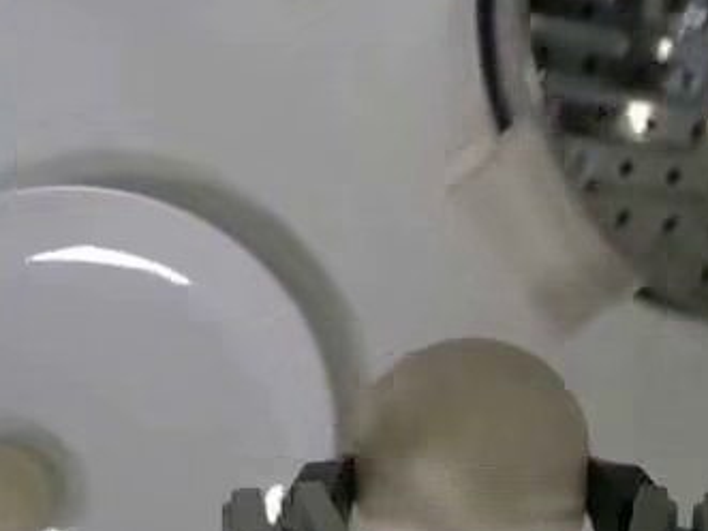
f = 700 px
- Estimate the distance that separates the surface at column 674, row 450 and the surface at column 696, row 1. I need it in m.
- 0.332 meters
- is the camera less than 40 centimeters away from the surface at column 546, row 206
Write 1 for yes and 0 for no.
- 1
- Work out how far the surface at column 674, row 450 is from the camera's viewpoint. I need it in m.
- 0.503 meters
